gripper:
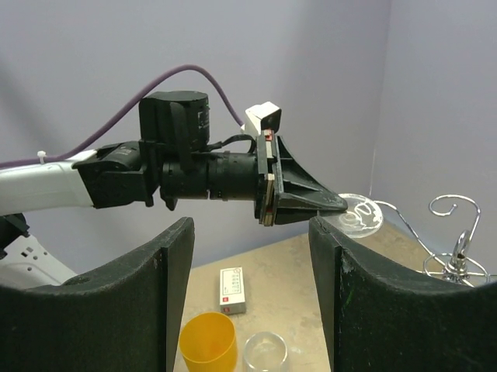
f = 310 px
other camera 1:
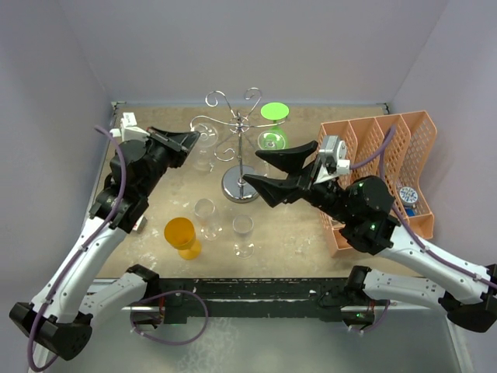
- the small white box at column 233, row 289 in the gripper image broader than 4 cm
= yep
